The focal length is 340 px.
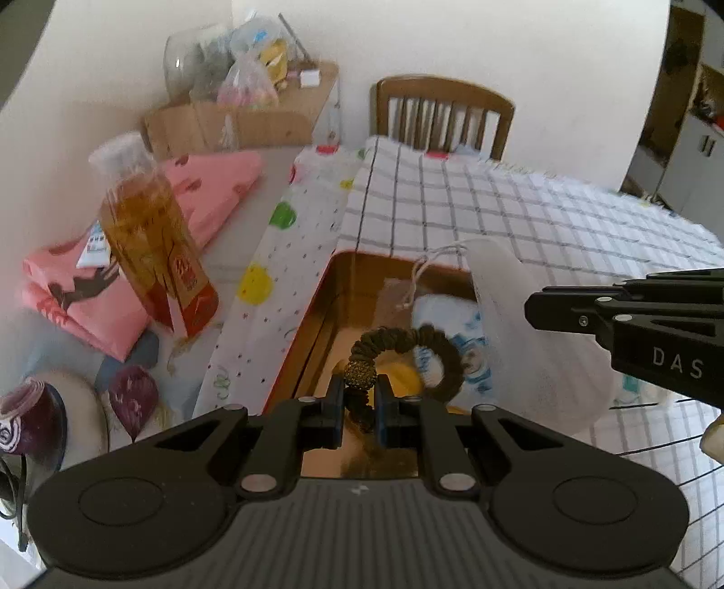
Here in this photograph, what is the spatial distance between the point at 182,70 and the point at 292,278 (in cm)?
50.3

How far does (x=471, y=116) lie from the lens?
990 millimetres

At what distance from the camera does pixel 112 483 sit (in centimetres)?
4.9

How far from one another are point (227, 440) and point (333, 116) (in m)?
1.02

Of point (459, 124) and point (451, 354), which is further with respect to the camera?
point (459, 124)

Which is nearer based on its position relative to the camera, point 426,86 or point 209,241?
point 209,241

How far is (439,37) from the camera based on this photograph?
855 millimetres

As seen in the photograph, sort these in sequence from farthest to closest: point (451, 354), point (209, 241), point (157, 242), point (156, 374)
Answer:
point (209, 241) → point (156, 374) → point (157, 242) → point (451, 354)

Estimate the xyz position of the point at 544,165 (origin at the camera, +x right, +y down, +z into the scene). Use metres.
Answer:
(0.770, -0.568, 1.175)

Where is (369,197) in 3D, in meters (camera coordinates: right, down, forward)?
(0.014, -0.138, 0.435)

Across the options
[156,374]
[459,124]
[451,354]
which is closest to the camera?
[451,354]

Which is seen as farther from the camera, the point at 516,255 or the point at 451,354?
the point at 516,255

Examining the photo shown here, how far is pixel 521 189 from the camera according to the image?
0.49 metres

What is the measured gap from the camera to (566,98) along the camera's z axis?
94.1 cm

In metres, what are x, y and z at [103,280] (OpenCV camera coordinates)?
(-0.322, -0.027, 0.339)

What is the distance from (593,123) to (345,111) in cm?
100.8

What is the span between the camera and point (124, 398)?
22.8 centimetres

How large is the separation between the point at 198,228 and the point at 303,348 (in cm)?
24.2

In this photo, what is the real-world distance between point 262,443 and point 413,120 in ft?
4.00

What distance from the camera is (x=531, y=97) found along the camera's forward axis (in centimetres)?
96.8

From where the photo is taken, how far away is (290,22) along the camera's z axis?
2.714 feet

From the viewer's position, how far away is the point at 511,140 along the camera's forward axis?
3.676 feet

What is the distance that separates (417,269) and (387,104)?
97.2 centimetres
